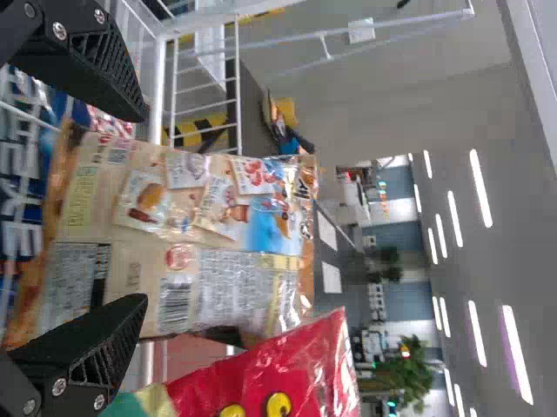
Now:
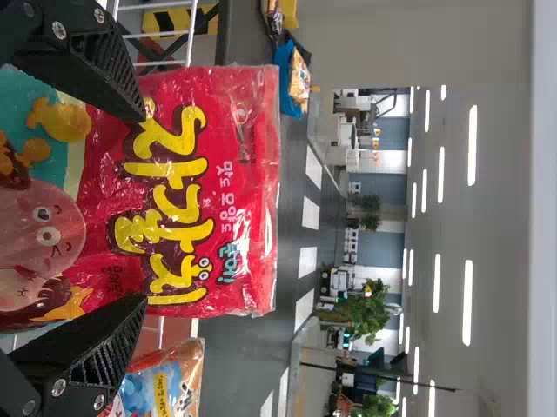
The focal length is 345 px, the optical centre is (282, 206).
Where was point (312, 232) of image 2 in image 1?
[335, 296]
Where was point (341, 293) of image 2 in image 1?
[377, 357]
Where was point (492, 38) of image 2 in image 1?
[481, 104]
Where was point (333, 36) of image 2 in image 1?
[331, 123]
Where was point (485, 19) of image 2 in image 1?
[470, 90]
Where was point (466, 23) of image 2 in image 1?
[454, 96]
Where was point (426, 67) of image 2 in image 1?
[424, 135]
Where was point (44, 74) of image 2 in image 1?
on the gripper
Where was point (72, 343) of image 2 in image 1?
on the gripper
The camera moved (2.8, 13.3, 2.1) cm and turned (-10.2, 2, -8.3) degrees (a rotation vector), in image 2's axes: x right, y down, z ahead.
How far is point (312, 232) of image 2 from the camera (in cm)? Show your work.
In image 1: (335, 296)
Lens distortion: small
Corrected for the turn = (335, 296) rotated by (10.2, -2, 8.3) degrees = (313, 238)
Disparity in y = 238 − 232 = 6 px, too small to triangulate
Depth by eye ≈ 660.7 cm
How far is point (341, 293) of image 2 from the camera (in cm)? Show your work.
In image 1: (377, 357)
Lens distortion: small
Corrected for the turn = (377, 357) rotated by (10.2, -2, 8.3) degrees = (342, 298)
Disparity in y = 298 − 293 = 5 px, too small to triangulate
Depth by eye ≈ 799.7 cm
